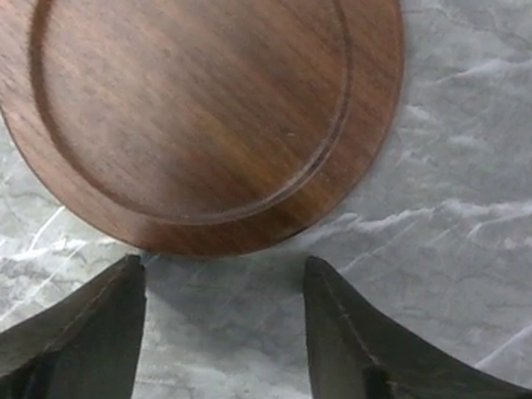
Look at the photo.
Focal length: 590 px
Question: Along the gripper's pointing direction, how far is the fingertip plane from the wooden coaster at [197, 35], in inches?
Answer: Approximately 1.0 in.

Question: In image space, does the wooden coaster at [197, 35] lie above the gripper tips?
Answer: Yes.

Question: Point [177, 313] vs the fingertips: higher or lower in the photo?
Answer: Lower.

